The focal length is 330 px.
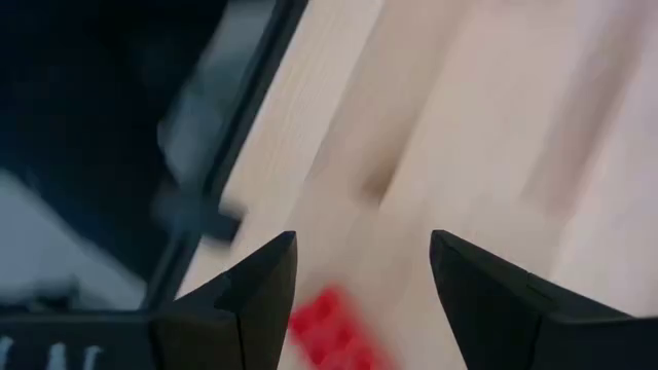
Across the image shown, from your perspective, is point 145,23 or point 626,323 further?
point 145,23

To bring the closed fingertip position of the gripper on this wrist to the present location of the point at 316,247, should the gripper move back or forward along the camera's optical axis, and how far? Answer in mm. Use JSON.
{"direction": "forward", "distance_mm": 83}

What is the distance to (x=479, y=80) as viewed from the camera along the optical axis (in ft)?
0.63

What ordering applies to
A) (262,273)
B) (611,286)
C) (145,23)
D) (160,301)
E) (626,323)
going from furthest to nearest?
(145,23) > (160,301) > (611,286) > (262,273) > (626,323)

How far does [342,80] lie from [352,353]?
154mm

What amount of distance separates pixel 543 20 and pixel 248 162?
7.58 inches

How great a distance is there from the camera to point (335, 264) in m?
0.19

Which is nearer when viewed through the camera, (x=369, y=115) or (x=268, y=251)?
(x=268, y=251)

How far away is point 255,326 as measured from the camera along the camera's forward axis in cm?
6.6

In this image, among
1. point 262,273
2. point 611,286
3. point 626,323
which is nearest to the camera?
point 626,323

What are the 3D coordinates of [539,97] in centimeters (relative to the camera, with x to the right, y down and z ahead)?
(11.8, -5.1, 18.5)

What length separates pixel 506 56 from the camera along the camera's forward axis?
0.625 feet

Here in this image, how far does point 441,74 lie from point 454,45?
0.064 feet

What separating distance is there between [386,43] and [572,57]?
10.4 centimetres

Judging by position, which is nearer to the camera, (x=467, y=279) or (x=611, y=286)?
(x=467, y=279)

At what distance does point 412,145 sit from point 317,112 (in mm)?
61

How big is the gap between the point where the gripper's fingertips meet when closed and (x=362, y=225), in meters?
0.08

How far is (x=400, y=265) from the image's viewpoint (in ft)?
0.60

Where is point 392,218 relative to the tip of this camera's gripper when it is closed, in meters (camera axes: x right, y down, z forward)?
(0.025, -0.001, 0.079)

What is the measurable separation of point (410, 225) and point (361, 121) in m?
0.07

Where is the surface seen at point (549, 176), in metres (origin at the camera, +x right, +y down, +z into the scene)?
(0.119, -0.006, 0.179)

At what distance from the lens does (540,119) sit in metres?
0.18

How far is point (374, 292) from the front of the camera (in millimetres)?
184

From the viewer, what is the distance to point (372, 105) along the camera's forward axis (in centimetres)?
19.9

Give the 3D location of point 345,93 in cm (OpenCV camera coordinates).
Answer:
(1.0, -5.7, 20.2)

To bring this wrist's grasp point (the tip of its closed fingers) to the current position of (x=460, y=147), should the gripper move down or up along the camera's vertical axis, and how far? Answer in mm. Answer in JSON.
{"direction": "up", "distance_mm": 41}

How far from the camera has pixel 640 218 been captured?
0.556ft
